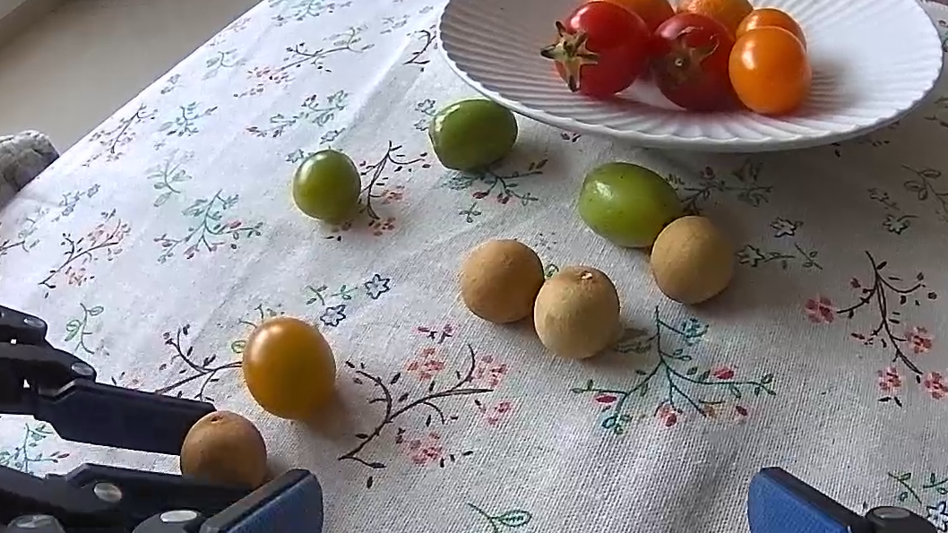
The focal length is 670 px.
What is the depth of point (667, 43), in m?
0.230
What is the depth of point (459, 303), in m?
0.214
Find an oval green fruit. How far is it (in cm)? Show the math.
Location: (627, 202)
Edge pixels: (598, 232), (655, 172)
Size in the image = √((655 − 598)² + (232 − 172)²) = 83 px
Actual size ≈ 2.7 cm
Depth = focal length × actual size / size in the image = 670 × 2.7 / 83 = 21.8 cm
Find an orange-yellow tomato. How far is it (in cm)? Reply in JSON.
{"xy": [766, 60], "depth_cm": 20.7}
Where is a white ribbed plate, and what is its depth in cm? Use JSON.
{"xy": [876, 55], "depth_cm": 22.9}
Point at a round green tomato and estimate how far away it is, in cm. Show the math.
Location: (328, 181)
Edge pixels: (318, 219), (335, 150)
Size in the image = √((335 − 318)² + (219 − 150)²) = 71 px
Actual size ≈ 2.7 cm
Depth = focal length × actual size / size in the image = 670 × 2.7 / 71 = 25.5 cm
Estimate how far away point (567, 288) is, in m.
0.183
